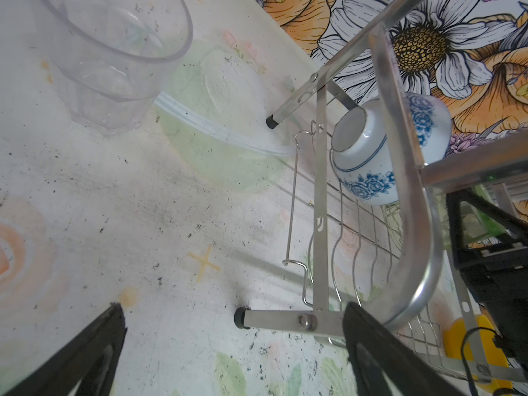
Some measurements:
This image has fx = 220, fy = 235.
In this image, how far are the gripper's fingertips from the blue-and-white bowl seen at (372, 161)?
a. 7.5 inches b. 15.9 inches c. 1.7 inches d. 3.5 inches
Answer: a
